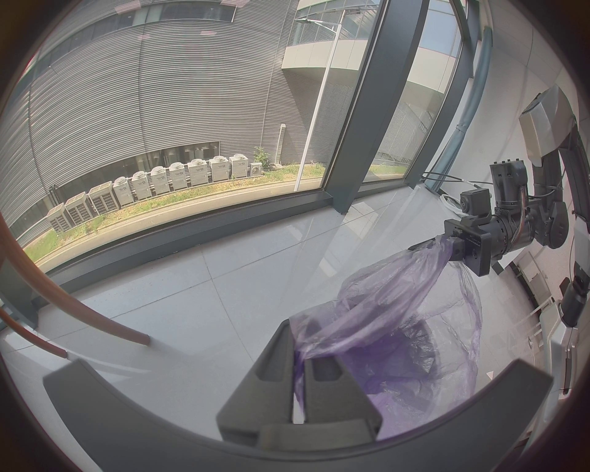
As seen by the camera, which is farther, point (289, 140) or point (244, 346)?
point (289, 140)

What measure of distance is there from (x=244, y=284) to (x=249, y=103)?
0.518m

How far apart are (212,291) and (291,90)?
2.098 ft

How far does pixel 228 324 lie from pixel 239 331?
0.030 metres

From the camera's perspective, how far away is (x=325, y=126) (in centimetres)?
56.4

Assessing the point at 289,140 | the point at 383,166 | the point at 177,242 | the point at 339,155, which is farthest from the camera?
the point at 383,166

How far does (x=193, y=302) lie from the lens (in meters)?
0.355

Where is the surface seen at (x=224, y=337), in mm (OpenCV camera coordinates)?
(-165, 239, 320)

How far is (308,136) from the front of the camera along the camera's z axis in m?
0.563

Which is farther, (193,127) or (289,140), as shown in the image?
(289,140)

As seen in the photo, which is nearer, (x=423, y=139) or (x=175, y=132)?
(x=175, y=132)

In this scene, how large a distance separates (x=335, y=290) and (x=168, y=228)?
57.7 centimetres

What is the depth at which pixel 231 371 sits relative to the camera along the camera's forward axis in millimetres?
270

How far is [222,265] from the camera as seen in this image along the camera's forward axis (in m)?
0.452

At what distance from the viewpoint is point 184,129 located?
31.5 cm

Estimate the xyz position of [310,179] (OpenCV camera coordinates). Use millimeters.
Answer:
(76, -273, 741)

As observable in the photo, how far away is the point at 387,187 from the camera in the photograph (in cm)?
120.4

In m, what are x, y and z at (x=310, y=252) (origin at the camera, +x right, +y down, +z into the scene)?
(0.057, 0.058, 0.567)

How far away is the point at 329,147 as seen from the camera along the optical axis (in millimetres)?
663

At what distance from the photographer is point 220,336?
31.8cm

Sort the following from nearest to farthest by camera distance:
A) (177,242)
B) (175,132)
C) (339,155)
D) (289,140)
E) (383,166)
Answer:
1. (175,132)
2. (177,242)
3. (289,140)
4. (339,155)
5. (383,166)

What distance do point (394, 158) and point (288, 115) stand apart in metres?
1.116

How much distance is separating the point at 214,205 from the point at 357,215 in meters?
0.695
